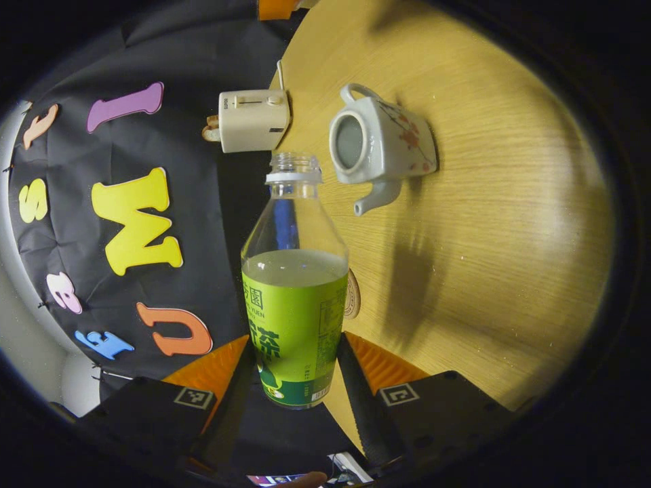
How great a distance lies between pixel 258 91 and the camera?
0.314m

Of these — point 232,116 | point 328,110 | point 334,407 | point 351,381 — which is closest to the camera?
point 351,381

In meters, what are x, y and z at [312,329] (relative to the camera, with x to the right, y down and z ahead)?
(-0.005, 0.047, 0.099)

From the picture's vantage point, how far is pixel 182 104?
41.3 cm

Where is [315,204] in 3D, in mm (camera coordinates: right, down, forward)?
(-5, -23, 110)

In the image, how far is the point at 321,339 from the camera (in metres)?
0.103

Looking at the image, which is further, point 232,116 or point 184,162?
point 184,162

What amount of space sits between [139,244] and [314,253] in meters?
0.663

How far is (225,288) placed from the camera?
61.0cm

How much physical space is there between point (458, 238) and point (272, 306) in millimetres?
127

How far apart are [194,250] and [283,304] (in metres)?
0.582

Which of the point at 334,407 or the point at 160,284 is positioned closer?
the point at 334,407

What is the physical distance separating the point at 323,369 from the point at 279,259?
0.268ft

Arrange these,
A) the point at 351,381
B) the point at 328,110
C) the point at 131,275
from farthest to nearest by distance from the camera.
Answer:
the point at 131,275, the point at 328,110, the point at 351,381

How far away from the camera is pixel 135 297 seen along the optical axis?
50.8cm

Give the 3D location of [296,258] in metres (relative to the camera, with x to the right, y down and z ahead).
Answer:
(-0.013, 0.007, 0.097)

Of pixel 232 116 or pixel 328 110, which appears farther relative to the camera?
pixel 232 116

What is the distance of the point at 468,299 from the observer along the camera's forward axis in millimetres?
123

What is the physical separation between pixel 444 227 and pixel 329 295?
0.334ft

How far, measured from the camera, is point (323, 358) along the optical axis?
10.8cm

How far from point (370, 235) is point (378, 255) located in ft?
0.088

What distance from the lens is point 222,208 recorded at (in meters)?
0.550

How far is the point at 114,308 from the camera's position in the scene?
0.480m
